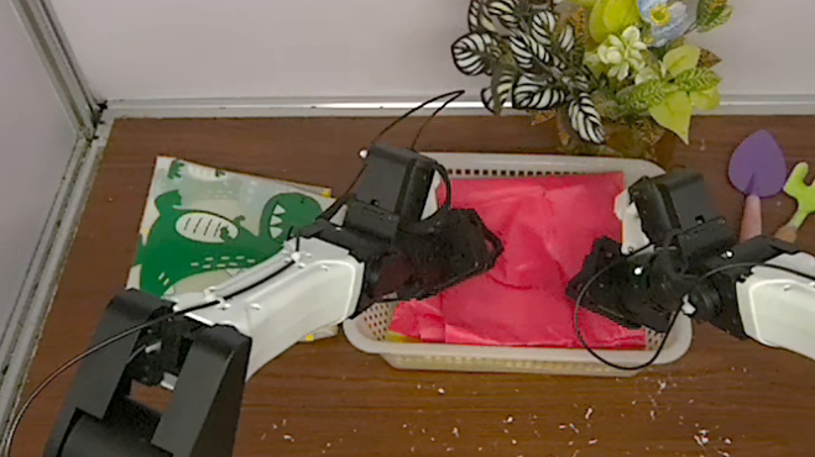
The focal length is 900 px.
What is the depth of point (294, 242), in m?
0.705
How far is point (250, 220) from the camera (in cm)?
105.7
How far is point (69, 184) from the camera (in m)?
1.224
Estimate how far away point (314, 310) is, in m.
0.661
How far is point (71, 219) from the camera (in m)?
1.156
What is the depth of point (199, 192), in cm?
106.2
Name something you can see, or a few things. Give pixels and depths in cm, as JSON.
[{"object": "artificial potted plant", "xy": [615, 50], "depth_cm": 96.0}]
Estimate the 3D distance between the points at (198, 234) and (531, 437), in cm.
43.6
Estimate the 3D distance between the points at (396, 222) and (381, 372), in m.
0.268
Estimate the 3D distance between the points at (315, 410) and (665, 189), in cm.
45.5
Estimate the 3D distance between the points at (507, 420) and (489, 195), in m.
0.245
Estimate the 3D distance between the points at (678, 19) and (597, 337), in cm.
34.3
